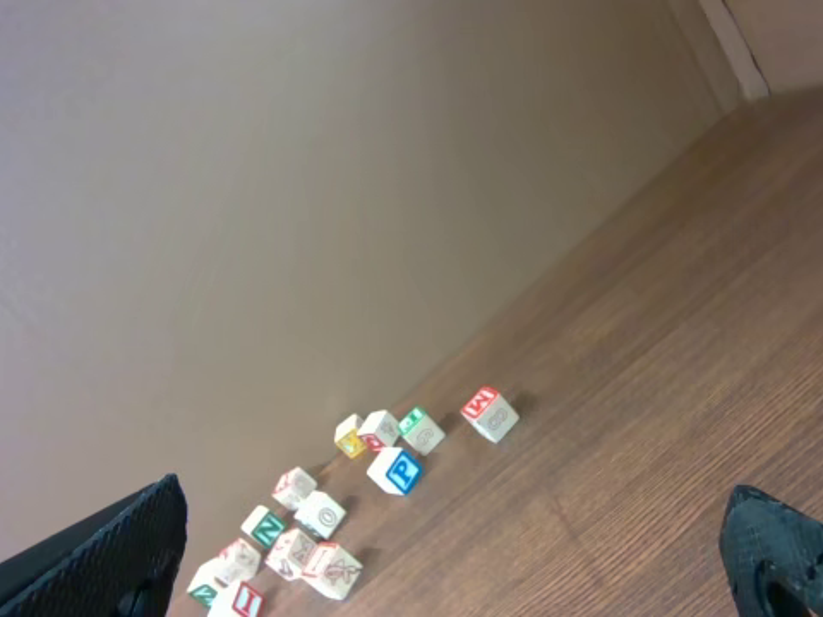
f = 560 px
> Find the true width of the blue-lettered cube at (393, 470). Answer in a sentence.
The width of the blue-lettered cube at (393, 470) is 4 cm.
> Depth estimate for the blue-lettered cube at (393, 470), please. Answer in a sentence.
The blue-lettered cube at (393, 470) is at a depth of 49 cm.
